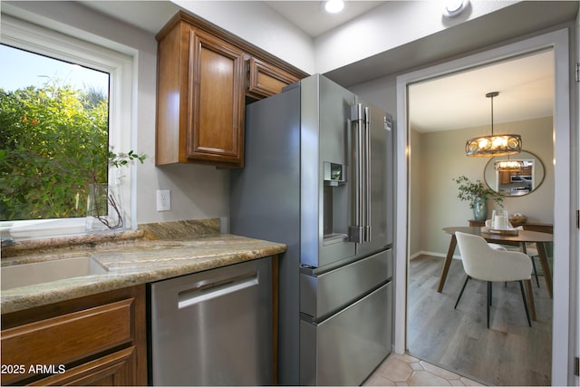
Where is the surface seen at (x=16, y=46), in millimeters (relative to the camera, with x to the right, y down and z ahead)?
(-1362, -732, 1296)

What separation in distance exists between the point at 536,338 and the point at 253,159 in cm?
255

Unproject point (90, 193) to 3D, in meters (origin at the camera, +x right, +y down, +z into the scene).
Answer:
(-1.10, 0.00, 1.43)

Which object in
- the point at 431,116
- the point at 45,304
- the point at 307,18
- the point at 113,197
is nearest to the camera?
the point at 45,304

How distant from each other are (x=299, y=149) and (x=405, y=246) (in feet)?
3.94

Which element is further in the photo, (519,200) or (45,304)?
(519,200)

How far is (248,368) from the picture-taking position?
1.32m

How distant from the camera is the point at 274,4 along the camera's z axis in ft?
5.75

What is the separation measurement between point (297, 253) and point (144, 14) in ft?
5.07

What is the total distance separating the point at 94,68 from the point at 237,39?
0.86 metres

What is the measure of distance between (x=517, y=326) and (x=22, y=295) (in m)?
3.12

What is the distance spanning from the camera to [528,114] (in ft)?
7.19

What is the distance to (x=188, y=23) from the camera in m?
1.40

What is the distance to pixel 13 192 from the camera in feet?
4.16

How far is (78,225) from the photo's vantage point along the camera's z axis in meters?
1.44

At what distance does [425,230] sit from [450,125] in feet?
4.56

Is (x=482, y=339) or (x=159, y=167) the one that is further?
(x=482, y=339)

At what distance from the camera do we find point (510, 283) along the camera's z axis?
2.39 metres

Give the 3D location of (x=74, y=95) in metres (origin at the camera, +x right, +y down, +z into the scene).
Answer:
(-1.21, -0.55, 1.46)

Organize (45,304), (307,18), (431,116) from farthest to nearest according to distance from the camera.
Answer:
(431,116) > (307,18) > (45,304)

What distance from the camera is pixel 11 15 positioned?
1254mm

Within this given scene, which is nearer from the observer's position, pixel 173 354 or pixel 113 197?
pixel 173 354

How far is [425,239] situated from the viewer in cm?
318
